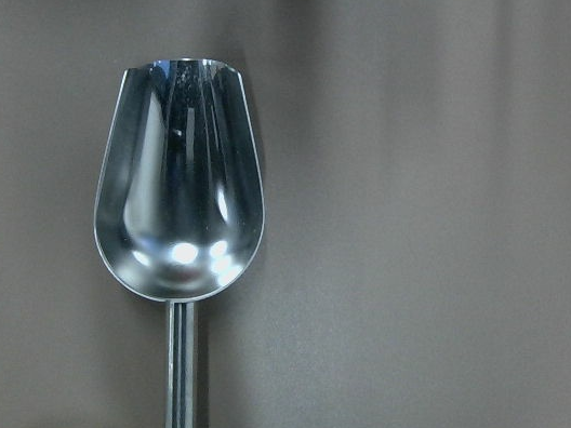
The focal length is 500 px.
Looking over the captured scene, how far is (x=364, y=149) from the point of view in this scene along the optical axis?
0.32 meters

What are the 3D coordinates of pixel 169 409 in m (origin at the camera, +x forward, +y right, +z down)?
(0.291, -0.066, 0.111)

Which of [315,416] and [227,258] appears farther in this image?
[315,416]

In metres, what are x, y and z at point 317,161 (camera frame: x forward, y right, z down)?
(0.322, 0.021, -0.034)

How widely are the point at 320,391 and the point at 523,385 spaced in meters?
0.14

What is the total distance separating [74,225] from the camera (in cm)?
32.7

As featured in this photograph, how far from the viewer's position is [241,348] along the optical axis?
0.34 meters

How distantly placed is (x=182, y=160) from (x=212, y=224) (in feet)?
0.14

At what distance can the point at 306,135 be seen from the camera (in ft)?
1.05

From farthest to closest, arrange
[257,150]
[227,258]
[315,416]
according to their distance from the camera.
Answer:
1. [315,416]
2. [257,150]
3. [227,258]

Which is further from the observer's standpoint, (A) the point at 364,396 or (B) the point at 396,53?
(A) the point at 364,396

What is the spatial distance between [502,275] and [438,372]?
78 millimetres

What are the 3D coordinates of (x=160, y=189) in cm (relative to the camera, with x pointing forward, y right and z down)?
(29.4, -7.3, -1.4)

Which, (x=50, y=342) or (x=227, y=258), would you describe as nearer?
(x=227, y=258)

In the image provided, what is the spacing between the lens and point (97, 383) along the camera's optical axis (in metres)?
0.34

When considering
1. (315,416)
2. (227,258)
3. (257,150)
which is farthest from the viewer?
(315,416)

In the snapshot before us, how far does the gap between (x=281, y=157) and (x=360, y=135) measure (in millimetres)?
53

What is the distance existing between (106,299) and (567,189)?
31.1 centimetres

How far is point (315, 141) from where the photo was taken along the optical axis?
12.61 inches

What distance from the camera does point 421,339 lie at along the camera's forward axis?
1.104ft

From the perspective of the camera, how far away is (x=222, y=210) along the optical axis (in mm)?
301

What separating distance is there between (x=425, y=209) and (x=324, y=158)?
0.07 meters

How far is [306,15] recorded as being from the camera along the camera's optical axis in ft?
1.02
